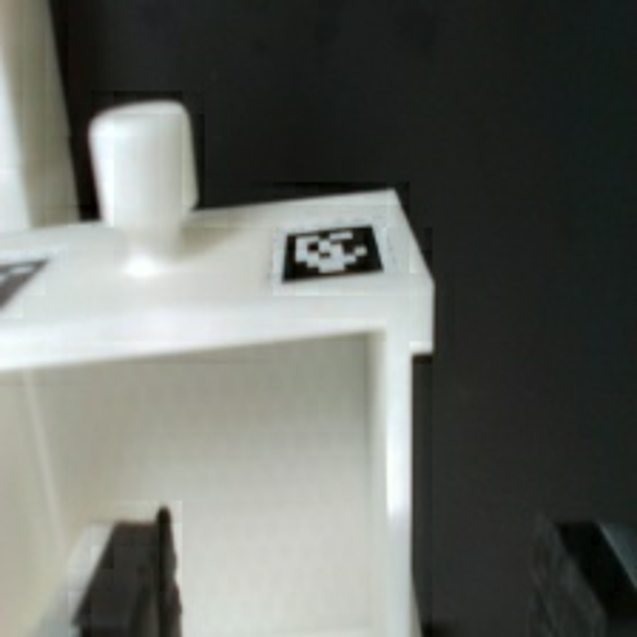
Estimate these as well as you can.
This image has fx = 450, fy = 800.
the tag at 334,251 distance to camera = 93 millimetres.
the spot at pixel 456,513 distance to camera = 199 millimetres.
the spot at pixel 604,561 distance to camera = 74 millimetres.
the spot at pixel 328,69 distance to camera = 159 millimetres.
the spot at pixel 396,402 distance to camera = 83 millimetres.
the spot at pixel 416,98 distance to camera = 162 millimetres.
